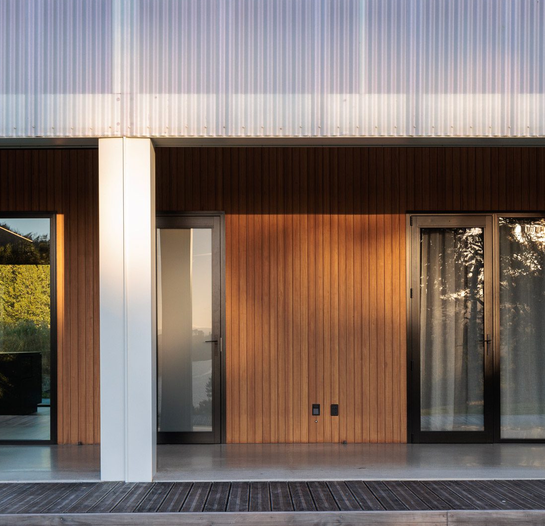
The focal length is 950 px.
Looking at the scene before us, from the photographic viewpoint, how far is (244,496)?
6334 mm

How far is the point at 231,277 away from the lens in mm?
8735

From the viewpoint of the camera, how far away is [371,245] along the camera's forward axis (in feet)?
28.7

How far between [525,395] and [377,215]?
2076 millimetres

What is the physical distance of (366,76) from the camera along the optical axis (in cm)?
660

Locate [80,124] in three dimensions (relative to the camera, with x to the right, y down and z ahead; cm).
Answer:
(-134, -97, 656)

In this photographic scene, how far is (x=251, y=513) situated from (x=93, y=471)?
1851 mm

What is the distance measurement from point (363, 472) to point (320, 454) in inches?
35.8

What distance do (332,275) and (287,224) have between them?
62 cm

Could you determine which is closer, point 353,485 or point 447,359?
point 353,485

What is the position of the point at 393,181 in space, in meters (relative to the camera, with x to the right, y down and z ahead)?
(1.11, -0.75, 8.69)

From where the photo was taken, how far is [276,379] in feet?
28.8

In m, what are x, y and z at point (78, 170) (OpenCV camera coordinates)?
(-1.79, -0.86, 8.70)

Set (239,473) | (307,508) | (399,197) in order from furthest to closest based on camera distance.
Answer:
1. (399,197)
2. (239,473)
3. (307,508)

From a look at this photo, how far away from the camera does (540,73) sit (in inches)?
260

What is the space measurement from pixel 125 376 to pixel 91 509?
1.02 m

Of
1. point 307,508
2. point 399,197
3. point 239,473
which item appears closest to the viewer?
point 307,508

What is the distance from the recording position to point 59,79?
654 cm

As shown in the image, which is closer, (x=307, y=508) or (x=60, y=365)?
(x=307, y=508)

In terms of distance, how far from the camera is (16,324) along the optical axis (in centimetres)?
881

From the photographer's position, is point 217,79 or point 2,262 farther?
point 2,262

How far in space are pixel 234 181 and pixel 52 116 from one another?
2467 mm

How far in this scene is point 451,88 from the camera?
6615 mm
